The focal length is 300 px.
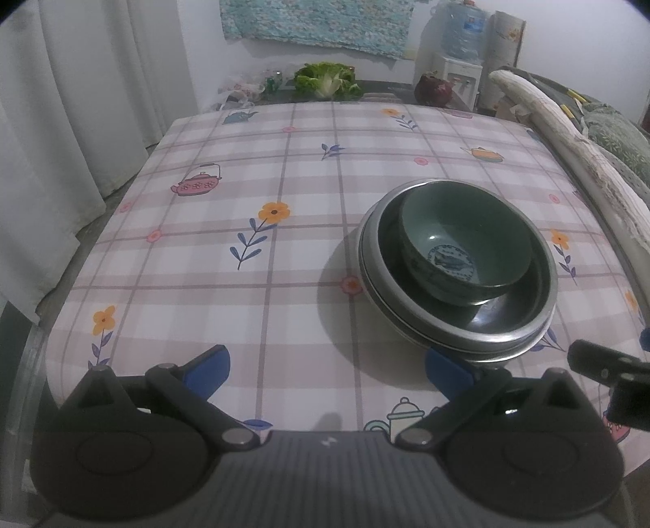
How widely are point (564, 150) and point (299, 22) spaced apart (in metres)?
1.861

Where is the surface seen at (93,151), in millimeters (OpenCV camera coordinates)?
(-1066, -571, 981)

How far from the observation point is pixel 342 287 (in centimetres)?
27.5

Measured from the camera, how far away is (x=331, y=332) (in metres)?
0.248

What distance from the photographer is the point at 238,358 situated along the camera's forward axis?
23.4 centimetres

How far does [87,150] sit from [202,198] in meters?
1.176

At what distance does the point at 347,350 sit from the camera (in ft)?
0.782

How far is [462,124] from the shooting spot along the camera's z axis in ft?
1.651

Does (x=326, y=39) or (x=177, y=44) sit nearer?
(x=177, y=44)

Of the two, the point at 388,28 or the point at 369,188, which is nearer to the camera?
the point at 369,188

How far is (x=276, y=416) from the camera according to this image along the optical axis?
205 mm

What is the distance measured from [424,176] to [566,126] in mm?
444

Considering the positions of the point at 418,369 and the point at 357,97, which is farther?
the point at 357,97

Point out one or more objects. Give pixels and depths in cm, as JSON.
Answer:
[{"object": "stacked bowls", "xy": [459, 260], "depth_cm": 26.5}]

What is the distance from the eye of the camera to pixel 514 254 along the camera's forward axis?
0.222m

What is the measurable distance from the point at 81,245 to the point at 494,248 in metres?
1.449

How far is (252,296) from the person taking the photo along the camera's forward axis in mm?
270

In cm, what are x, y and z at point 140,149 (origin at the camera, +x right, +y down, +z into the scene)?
(-101.5, -69.3, 131.2)
